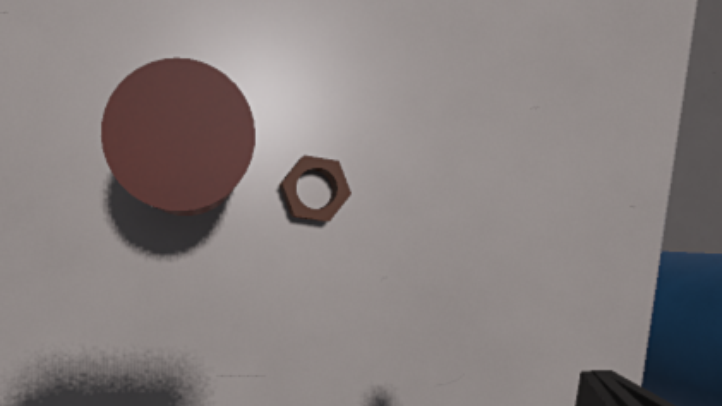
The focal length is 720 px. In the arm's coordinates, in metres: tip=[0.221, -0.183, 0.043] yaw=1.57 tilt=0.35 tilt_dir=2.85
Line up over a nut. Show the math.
Nut: at (333, 177)
Spot straight below the gripper: (243, 311)
Error right in the image ~ 0.028 m
Error up in the image ~ 0.042 m
Image right, in the arm's axes = (cos(yaw), sin(yaw)) = (cos(1.57), sin(1.57)) = (0.001, 1.000)
Image up, in the arm's axes = (-sin(yaw), cos(yaw)) = (-1.000, 0.001)
Move = error right * image right + error up * image up = 0.028 * (0.001, 1.000) + 0.042 * (-1.000, 0.001) = (-0.042, 0.028) m
Goal = tip + move = (0.221, -0.183) + (-0.042, 0.028) = (0.179, -0.155) m
Distance to move = sqrt((-0.042)**2 + 0.028**2) = 0.050 m
Lined up before moving (within 0.02 m)? 0.050 >= 0.02, so no
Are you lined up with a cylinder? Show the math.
Cylinder: at (179, 136)
Spot straight below the gripper: (243, 311)
Error right in the image ~ -0.018 m
Error up in the image ~ 0.048 m
Image right, in the arm's axes = (cos(yaw), sin(yaw)) = (cos(1.57), sin(1.57)) = (0.001, 1.000)
Image up, in the arm's axes = (-sin(yaw), cos(yaw)) = (-1.000, 0.001)
Move = error right * image right + error up * image up = -0.018 * (0.001, 1.000) + 0.048 * (-1.000, 0.001) = (-0.048, -0.018) m
Goal = tip + move = (0.221, -0.183) + (-0.048, -0.018) = (0.173, -0.201) m
Distance to move = sqrt((-0.048)**2 + (-0.018)**2) = 0.051 m
Lined up (within 0.02 m)? 0.051 >= 0.02, so no
